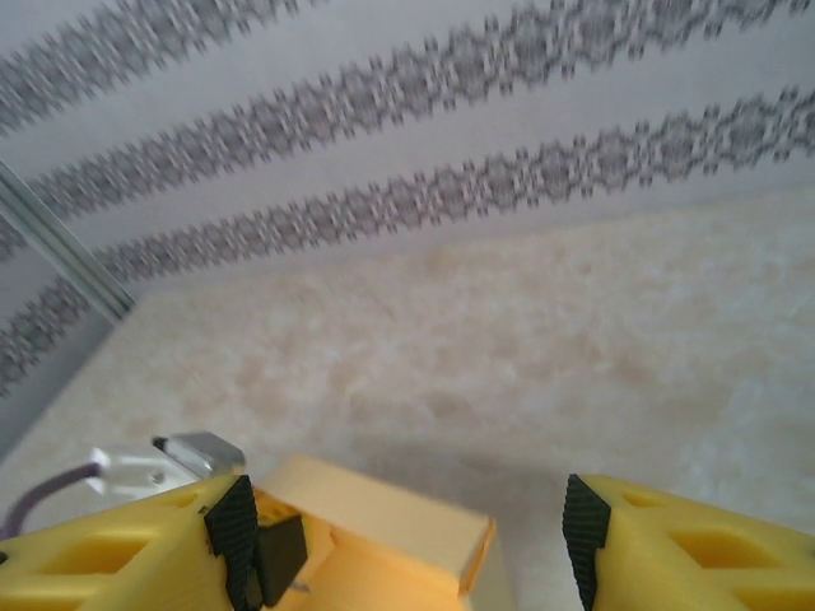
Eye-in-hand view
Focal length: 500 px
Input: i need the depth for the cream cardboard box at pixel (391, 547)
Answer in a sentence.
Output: That's 25.8 cm.
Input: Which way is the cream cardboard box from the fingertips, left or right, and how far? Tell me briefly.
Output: Probably 0.9 cm to the left.
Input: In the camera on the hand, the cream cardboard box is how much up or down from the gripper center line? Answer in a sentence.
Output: Moving 15.1 cm down aligns it.
